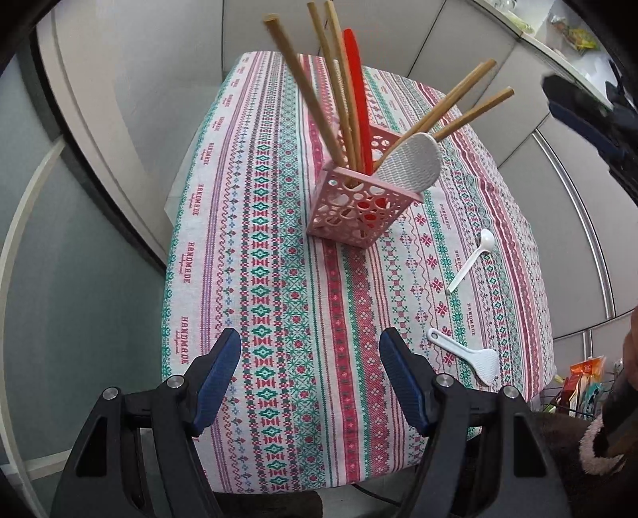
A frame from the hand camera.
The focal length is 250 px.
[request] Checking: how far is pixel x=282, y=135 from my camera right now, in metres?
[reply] About 0.299 metres.
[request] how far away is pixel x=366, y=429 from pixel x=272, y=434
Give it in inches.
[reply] It comes to 3.3 inches.
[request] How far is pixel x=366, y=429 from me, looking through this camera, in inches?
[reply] I'd say 7.3 inches.
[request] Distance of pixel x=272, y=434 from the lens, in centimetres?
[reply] Around 17.4 centimetres.
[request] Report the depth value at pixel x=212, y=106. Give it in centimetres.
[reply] Roughly 31.3 centimetres.
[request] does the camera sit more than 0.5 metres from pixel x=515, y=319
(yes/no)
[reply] no
